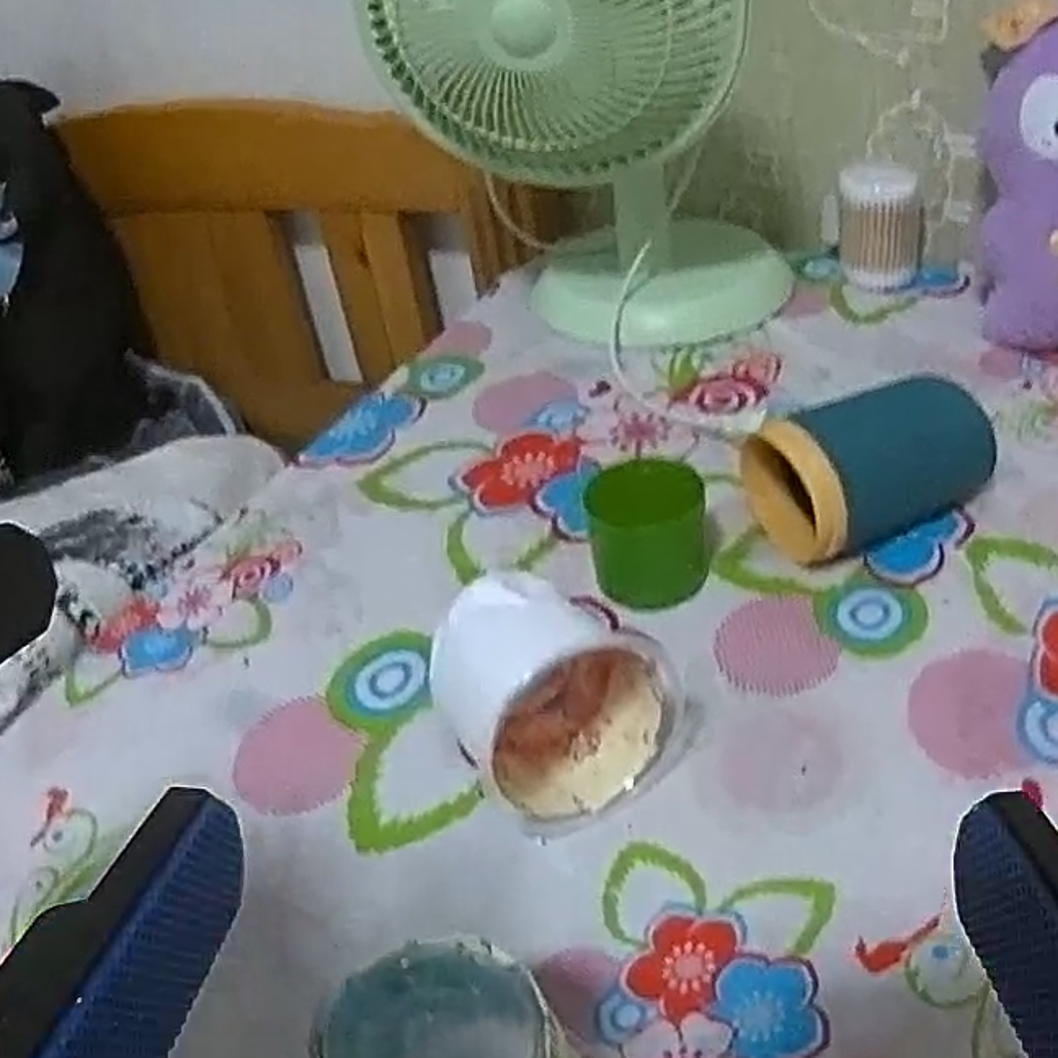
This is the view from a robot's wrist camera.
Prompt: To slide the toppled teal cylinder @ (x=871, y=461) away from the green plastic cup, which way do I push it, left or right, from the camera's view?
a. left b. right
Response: b. right

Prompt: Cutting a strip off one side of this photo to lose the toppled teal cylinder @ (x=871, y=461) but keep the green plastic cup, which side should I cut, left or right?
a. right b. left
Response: a. right

